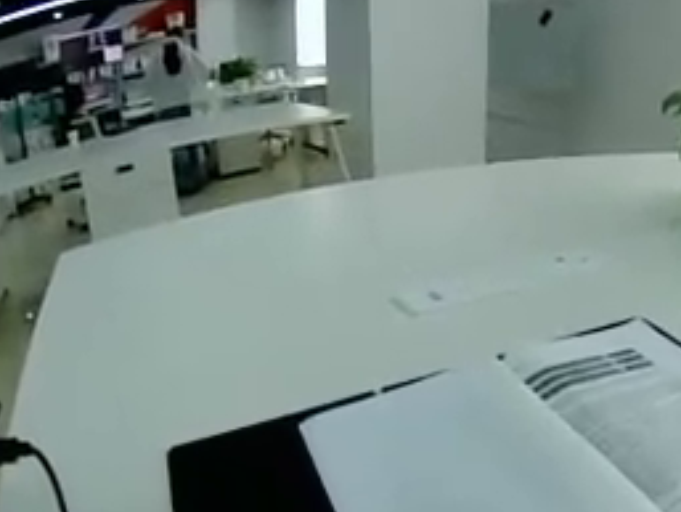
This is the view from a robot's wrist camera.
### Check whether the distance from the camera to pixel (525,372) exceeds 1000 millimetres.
no

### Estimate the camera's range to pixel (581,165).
1271 millimetres from the camera.

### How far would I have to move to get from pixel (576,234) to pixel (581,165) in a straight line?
Approximately 557 millimetres.

